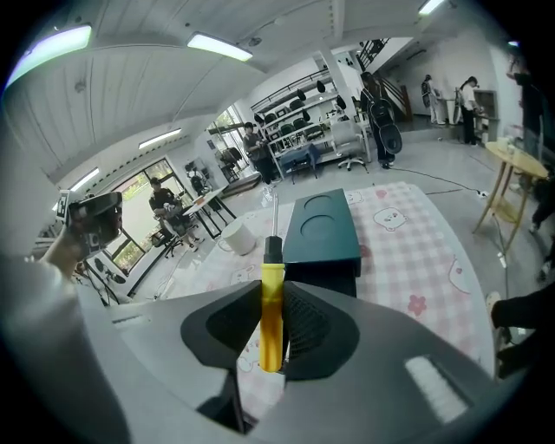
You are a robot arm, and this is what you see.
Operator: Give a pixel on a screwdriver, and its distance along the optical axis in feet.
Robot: (272, 298), 0.3 feet
